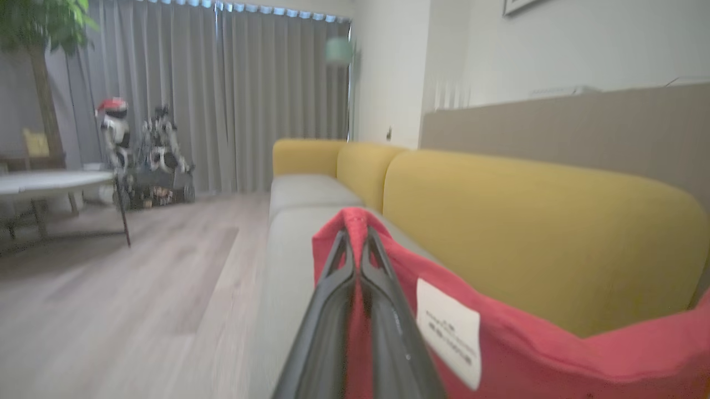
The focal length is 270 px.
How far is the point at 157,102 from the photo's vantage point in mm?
2947

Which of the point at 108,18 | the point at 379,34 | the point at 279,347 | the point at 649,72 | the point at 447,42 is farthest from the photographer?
the point at 108,18

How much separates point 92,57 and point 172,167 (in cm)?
147.0

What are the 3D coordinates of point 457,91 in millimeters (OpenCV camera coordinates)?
(630, -741, 1653)

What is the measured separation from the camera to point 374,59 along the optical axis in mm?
2515

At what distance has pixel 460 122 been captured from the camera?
4.454ft

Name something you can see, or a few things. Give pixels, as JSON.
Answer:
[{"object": "white label", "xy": [448, 333]}, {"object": "red garment", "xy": [527, 354]}]

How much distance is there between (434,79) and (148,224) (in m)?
2.38

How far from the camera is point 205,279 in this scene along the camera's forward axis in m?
1.38

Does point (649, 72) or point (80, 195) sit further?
point (80, 195)

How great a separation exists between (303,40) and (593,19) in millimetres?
3012

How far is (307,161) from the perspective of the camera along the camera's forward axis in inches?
104.50

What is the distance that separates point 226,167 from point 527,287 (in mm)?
3410

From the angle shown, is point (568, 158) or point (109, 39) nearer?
point (568, 158)

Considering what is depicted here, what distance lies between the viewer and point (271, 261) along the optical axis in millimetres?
877

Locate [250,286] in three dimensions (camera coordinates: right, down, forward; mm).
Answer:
(-517, 372, 1333)

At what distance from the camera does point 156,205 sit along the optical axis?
8.420ft

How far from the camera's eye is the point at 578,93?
0.87 meters
